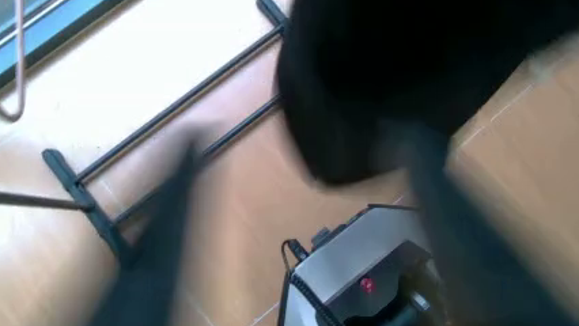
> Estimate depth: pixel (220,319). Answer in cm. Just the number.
115.1
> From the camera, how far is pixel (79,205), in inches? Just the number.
42.6
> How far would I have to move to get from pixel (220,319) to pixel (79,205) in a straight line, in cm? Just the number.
46.4
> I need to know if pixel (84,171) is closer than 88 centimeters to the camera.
No.
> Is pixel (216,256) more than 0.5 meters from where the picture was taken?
Yes.
